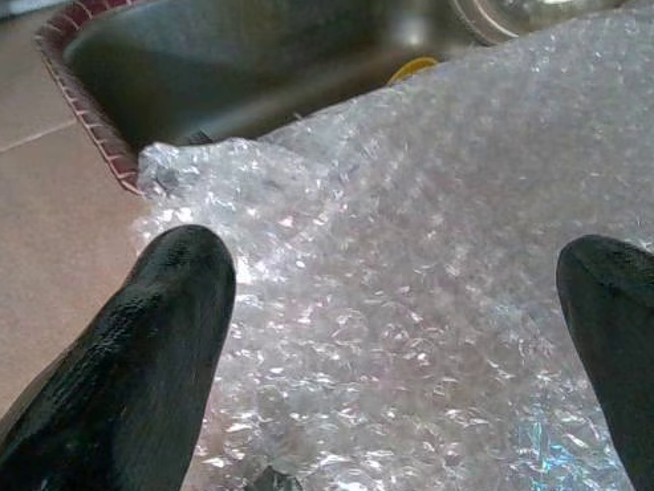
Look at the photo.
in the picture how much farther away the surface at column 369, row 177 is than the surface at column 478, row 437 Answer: 5.7 centimeters
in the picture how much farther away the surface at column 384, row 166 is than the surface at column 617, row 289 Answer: 10.9 centimeters
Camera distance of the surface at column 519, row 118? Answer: 20.3 centimeters
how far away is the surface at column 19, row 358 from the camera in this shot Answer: 19.5 centimeters
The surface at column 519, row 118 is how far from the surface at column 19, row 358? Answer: 20.4 centimeters
